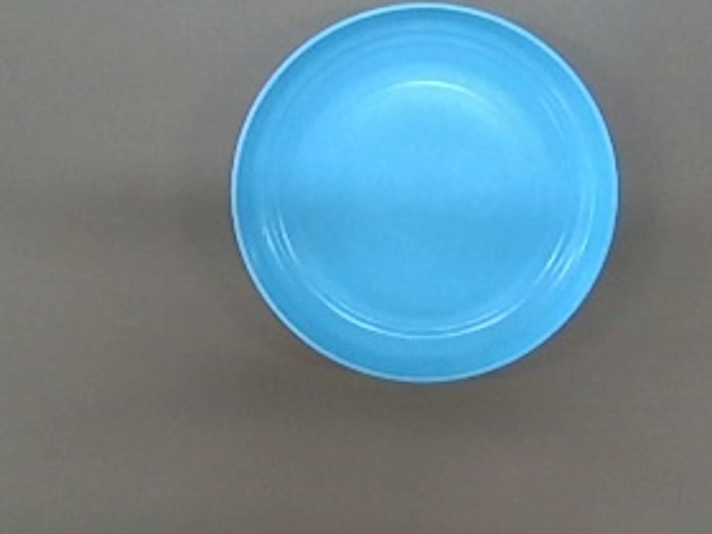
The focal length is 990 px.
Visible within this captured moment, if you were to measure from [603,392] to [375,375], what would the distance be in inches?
5.19

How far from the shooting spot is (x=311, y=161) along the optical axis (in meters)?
0.517

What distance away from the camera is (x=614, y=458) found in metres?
0.558

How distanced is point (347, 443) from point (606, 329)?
159mm

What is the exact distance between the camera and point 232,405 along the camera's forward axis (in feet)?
1.838

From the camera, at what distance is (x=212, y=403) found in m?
0.560

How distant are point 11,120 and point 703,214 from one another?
37.1 cm

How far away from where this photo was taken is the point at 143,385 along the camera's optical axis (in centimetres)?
56.0

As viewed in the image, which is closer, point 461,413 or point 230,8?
point 230,8

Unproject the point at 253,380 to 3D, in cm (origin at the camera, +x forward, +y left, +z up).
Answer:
(55.6, 5.8, -6.4)

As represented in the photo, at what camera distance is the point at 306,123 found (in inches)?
20.11

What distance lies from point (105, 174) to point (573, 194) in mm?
248

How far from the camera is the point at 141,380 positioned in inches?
22.02

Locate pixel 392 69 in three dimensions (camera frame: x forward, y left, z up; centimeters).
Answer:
(50.5, -1.9, 10.1)

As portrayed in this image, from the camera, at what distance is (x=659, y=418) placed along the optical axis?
551mm

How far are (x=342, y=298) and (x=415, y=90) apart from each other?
117mm

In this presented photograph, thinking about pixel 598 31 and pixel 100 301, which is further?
pixel 100 301

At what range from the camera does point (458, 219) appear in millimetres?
524

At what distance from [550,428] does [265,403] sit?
162 millimetres

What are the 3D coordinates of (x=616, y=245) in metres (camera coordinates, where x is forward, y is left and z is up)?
(0.528, -0.141, 0.012)

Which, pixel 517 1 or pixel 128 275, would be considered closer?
pixel 517 1
